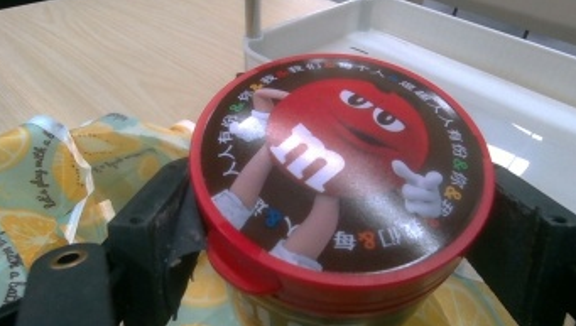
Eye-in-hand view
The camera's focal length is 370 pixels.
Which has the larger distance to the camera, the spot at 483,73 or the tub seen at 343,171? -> the spot at 483,73
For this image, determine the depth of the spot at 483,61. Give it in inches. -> 14in
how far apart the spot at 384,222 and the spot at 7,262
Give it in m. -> 0.15m
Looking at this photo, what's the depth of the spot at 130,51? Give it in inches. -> 16in
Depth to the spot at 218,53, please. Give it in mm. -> 414mm
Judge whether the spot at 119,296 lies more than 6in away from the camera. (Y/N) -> N
